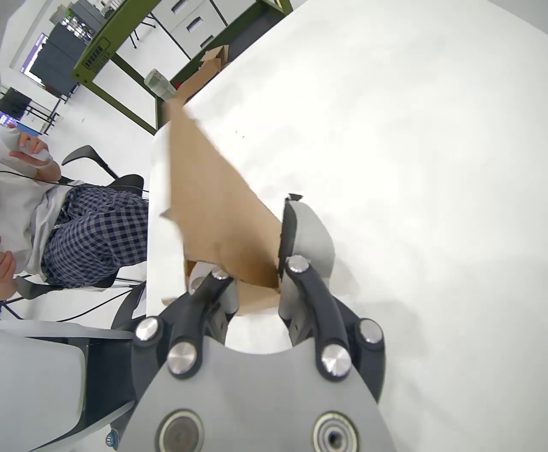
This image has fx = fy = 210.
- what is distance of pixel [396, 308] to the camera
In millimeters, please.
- 166 mm
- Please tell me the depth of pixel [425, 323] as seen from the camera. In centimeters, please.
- 15.3 cm
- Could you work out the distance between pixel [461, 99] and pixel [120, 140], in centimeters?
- 292.1 cm
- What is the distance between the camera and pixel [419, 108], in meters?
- 0.202 m
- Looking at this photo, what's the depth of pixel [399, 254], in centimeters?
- 17.7 cm
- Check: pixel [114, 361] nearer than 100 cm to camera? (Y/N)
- Y
